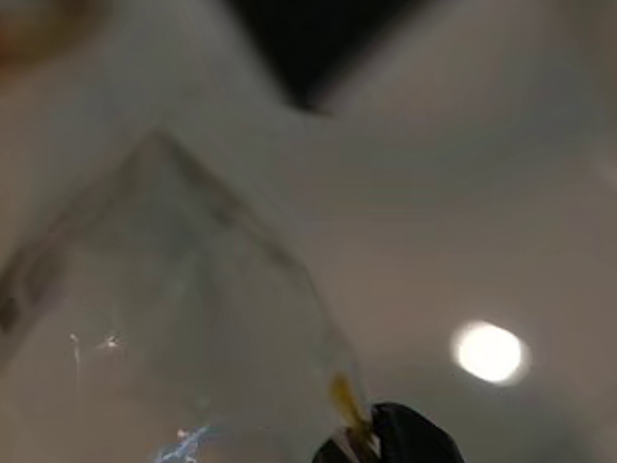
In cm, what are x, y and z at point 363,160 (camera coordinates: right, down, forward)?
(5.6, -7.2, 85.8)

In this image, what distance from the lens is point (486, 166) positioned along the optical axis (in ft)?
2.655

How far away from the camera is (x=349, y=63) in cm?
90.9

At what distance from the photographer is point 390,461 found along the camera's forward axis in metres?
0.091

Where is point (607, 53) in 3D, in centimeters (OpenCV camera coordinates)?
(28.6, -16.9, 80.5)

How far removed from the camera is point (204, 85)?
39.51 inches

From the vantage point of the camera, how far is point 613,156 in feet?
2.542

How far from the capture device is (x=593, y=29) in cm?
81.7

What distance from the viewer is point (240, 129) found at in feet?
3.109

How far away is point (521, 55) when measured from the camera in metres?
0.833

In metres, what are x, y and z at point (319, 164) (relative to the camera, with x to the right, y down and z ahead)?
(0.011, -0.070, 0.880)

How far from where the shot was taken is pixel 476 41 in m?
0.854
